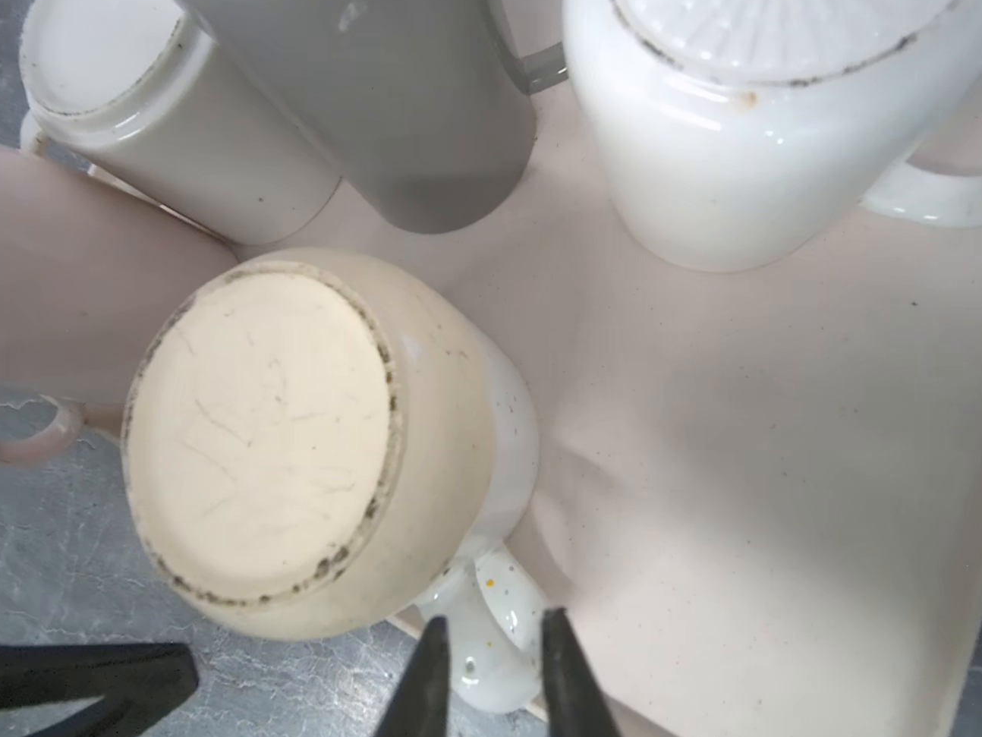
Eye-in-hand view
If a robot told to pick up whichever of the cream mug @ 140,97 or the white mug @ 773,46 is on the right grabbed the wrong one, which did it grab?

The cream mug

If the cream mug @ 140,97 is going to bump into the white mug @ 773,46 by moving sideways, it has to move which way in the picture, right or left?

Right

